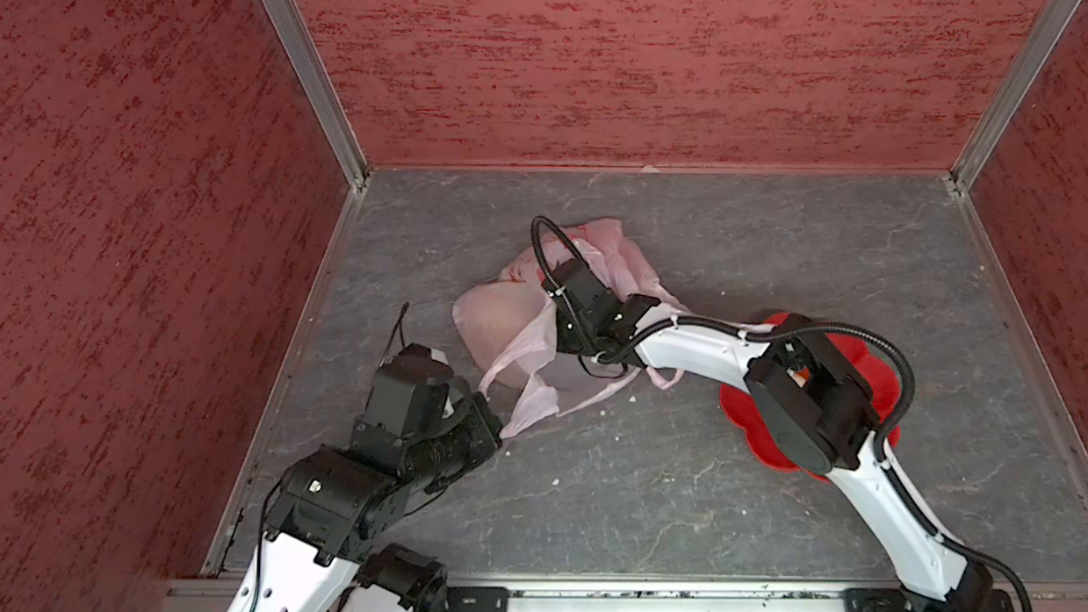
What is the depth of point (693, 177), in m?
1.241
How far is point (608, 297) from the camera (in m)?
0.815
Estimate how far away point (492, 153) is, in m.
1.243
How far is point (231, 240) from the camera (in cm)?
89.0
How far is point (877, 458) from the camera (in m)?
0.611
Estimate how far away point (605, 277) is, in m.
0.894
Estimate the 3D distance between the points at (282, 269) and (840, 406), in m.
0.881
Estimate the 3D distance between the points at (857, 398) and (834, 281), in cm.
48.5
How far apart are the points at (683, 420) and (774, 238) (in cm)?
38.3
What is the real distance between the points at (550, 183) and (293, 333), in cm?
51.0
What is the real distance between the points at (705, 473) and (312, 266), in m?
0.764
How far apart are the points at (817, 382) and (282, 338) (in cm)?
84.8
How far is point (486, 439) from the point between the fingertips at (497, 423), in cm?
10.8
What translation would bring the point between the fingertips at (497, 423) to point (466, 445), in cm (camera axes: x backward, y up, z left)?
10.8, 1.0, 0.8
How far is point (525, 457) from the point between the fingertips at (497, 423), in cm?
15.9
